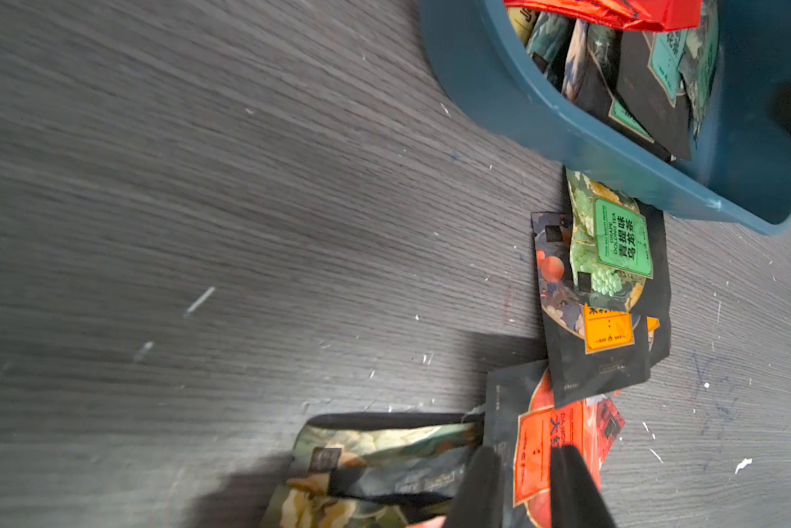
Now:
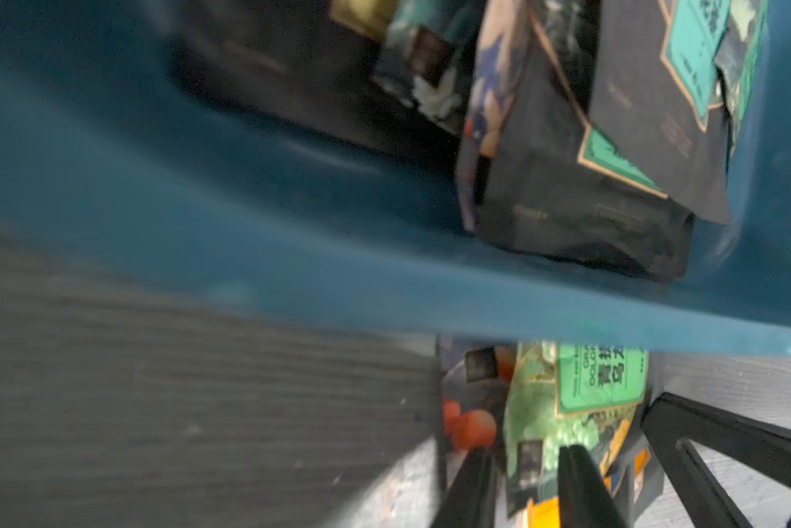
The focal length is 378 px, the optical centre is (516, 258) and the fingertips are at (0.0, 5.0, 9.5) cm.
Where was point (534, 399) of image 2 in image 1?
[584, 252]
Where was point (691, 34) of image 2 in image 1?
[663, 55]
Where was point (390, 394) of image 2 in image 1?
[509, 241]
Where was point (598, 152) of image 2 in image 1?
[618, 113]
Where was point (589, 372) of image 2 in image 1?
[613, 246]
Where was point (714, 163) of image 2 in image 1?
[681, 127]
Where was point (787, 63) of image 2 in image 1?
[736, 74]
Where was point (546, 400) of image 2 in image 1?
[591, 254]
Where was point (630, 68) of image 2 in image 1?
[633, 71]
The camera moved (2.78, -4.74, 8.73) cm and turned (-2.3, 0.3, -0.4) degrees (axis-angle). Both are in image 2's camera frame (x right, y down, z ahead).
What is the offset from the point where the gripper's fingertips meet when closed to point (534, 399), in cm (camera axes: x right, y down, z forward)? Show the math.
In image 1: (584, 252)
Lens distortion: small
Without the rotation = (584, 252) rotated by (2.3, -0.3, 0.4) degrees = (582, 237)
Shift in y = 237 - 399 = -162 px
Pixels from centre = 237 - 258 = -21 px
Depth = (focal length * move down - pixels from centre * move ahead) / shift = (378 * (-4.74) - (-21) * 8.73) / (-162) = (-1791.72 - (-183.33)) / (-162) = -1608.39 / (-162) = 9.9 cm
Right of the camera ≈ 0.5 cm
Down from the camera ≈ 3.5 cm
Offset = (right, down, depth) - fingertips = (0.5, 3.5, 9.9) - (0.0, 5.0, 9.5) = (0.5, -1.5, 0.4) cm
Would the fingertips close on that exact spot? maybe
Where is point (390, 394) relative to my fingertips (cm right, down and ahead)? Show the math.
In image 1: (509, 241)
Lens distortion: small
Without the rotation = (509, 241) rotated by (2.3, -0.3, 0.4) degrees = (507, 226)
Shift in y = 226 - 394 = -168 px
Pixels from centre = 226 - 258 = -32 px
Depth = (focal length * move down - pixels from centre * move ahead) / shift = (378 * (-4.74) - (-32) * 8.73) / (-168) = (-1791.72 - (-279.36)) / (-168) = -1512.36 / (-168) = 9.0 cm
Right of the camera ≈ -3.0 cm
Down from the camera ≈ 3.0 cm
Offset = (right, down, depth) - fingertips = (-3.0, 3.0, 9.0) - (0.0, 5.0, 9.5) = (-3.0, -2.0, -0.5) cm
Would the fingertips close on that exact spot? no
